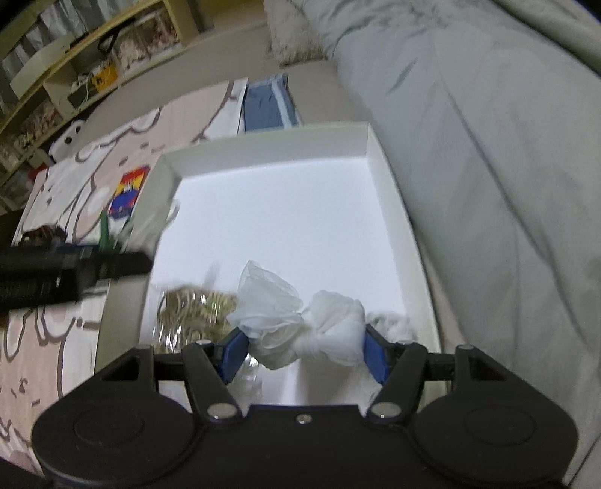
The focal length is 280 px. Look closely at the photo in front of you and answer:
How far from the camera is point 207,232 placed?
296mm

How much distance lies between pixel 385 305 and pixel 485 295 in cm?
9.0

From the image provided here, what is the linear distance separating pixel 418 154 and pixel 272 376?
0.239m

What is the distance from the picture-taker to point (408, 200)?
0.820ft

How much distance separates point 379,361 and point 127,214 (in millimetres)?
412

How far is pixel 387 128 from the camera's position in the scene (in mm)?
277

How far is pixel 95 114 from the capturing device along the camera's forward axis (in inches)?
27.75

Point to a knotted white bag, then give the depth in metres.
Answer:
(331,334), 0.121 metres

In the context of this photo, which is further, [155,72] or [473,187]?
[155,72]

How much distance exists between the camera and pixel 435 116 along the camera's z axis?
0.227m

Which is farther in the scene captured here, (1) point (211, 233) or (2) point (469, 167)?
(1) point (211, 233)

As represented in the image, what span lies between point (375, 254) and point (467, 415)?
0.222m

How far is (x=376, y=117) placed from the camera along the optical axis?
0.293m

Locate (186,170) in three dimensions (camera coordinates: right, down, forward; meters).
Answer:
(-0.161, -0.122, 0.337)

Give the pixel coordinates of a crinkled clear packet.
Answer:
[195, 308]

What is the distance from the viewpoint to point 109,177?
42.4 centimetres

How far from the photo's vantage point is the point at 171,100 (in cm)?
56.2

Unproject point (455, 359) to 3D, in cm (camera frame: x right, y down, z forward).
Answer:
(4.7, 3.1, 7.7)

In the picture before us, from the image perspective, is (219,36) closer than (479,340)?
No
